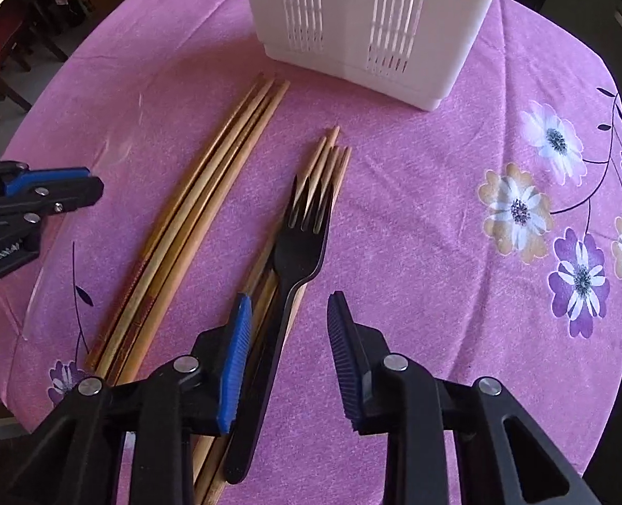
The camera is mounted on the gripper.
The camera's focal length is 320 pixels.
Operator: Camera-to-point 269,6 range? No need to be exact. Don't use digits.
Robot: fifteen centimetres
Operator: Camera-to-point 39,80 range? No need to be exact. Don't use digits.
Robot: one hundred fifteen centimetres
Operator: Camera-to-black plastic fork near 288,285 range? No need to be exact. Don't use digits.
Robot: sixteen centimetres
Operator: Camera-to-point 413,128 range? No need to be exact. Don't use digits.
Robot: eighteen centimetres
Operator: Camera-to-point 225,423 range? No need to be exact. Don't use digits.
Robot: seven centimetres
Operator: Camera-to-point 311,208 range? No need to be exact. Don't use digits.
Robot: seventeen centimetres
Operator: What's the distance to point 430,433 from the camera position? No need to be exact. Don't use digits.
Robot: six centimetres
